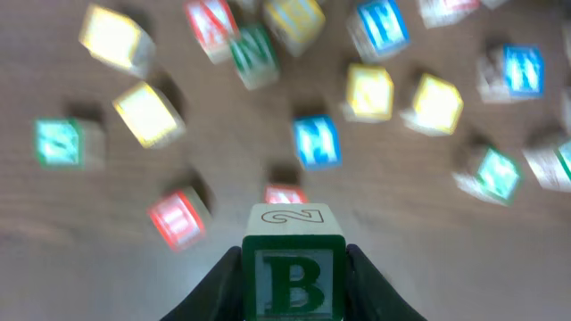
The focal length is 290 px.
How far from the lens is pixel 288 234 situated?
3.14 inches

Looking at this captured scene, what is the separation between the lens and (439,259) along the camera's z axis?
0.26 meters

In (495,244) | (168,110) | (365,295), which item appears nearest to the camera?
(365,295)

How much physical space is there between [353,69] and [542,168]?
194 mm

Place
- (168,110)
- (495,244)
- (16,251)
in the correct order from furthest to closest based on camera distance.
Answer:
(495,244) → (16,251) → (168,110)

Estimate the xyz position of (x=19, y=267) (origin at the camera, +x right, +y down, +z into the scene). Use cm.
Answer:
(-22.2, 8.8, 23.7)

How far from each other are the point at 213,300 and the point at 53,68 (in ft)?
0.88

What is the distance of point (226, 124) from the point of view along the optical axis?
0.803 ft

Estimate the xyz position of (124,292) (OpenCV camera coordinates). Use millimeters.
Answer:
(-139, 112, 244)

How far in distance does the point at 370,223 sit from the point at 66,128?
0.823ft

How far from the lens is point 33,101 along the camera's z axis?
0.23 meters

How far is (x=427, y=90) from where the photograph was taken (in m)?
0.23

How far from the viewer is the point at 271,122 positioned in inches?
9.74

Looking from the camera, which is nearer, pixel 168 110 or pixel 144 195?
pixel 168 110

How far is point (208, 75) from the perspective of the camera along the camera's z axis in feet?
0.79

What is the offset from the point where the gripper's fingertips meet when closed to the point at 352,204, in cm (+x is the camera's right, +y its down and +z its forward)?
(5.8, 0.5, 16.0)

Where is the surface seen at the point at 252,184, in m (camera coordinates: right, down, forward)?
(-0.030, 0.020, 0.248)

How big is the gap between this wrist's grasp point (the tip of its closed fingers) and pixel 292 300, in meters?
0.02

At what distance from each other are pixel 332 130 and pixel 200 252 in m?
0.15

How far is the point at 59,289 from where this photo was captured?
0.24 meters

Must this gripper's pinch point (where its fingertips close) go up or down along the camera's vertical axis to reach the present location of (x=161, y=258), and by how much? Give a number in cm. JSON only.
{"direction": "down", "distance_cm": 4.9}

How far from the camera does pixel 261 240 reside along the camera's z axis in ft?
0.26

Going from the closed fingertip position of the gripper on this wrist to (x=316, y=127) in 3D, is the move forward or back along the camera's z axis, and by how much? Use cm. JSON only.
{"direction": "forward", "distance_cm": 12.5}

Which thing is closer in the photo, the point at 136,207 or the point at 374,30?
the point at 374,30

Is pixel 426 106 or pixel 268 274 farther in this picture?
pixel 426 106

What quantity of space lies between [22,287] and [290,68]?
0.945 feet
